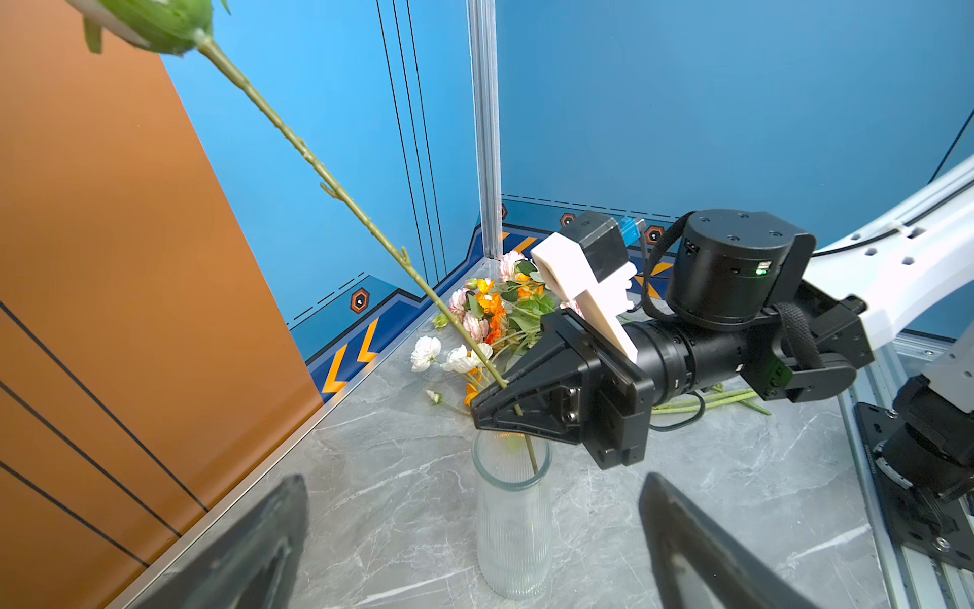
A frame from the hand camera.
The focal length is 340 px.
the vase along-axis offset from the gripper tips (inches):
5
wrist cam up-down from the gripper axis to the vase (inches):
down 8
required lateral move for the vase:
right
